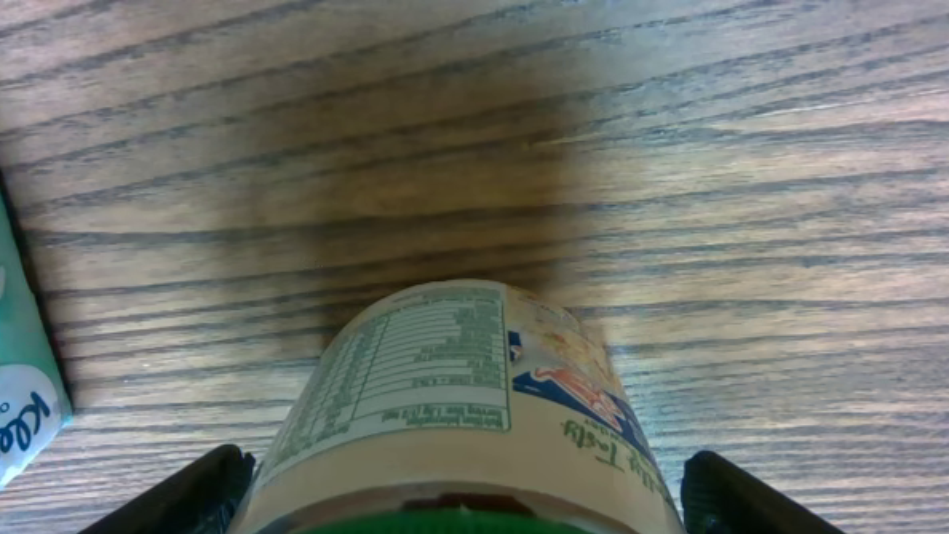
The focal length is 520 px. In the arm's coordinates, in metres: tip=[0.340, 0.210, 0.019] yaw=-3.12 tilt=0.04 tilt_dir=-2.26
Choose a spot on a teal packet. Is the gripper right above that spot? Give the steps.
Teal packet: pixel (23, 405)
Spot straight below the gripper: (478, 397)
Error right in the picture: about -0.089 m
Error up in the picture: about 0.008 m
Picture right, in the arm's axes = (cos(yaw), sin(yaw)) = (cos(-3.12), sin(-3.12)) = (-1.000, -0.022)
Picture up, in the arm's axes = (-sin(yaw), cos(yaw)) = (0.022, -1.000)
Move = error right * picture right + error up * picture up = -0.089 * (-1.000, -0.022) + 0.008 * (0.022, -1.000) = (0.089, -0.006) m
Target = tip + move = (0.340, 0.210) + (0.089, -0.006) = (0.429, 0.204) m
Length of the move = sqrt(0.089^2 + (-0.006)^2) = 0.089 m
Lined up (within 0.02 m)? 0.089 >= 0.02, so no
